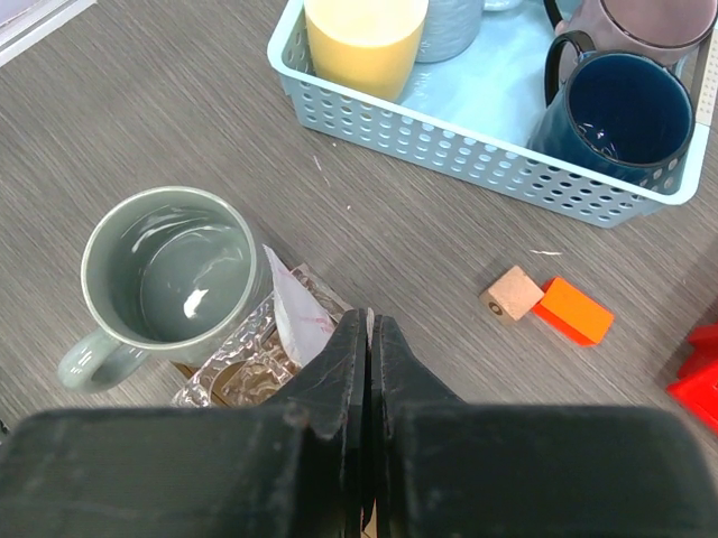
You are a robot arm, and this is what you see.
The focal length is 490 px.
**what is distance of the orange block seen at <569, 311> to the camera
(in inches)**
The camera is 13.7 in from the orange block seen at <569, 311>.

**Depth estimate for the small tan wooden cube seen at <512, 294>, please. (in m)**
Around 0.344 m.

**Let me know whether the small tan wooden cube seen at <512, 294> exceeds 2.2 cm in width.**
Yes

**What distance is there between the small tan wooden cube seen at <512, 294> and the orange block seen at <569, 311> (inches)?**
Just about 1.7 in.

